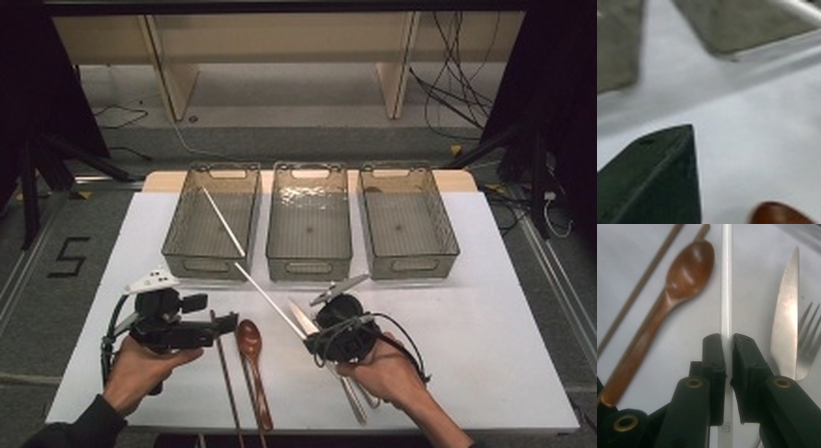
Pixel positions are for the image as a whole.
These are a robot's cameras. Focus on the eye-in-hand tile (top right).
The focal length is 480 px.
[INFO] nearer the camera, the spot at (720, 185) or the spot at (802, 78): The spot at (720, 185).
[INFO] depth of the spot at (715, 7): 0.252 m.
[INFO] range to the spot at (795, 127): 0.254 m.
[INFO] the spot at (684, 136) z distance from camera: 0.095 m.
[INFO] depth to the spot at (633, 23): 0.222 m.
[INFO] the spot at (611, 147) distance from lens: 0.235 m.
